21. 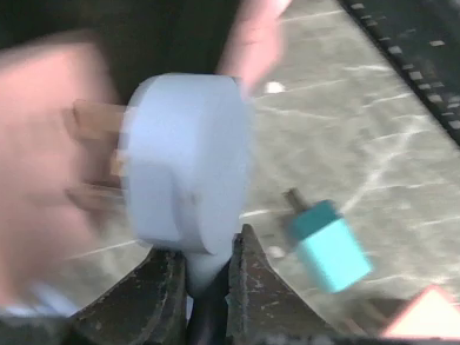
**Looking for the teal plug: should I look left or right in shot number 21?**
right

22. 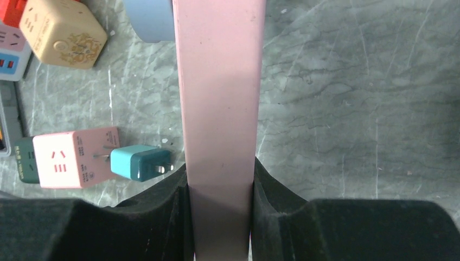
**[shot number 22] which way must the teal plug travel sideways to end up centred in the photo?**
right

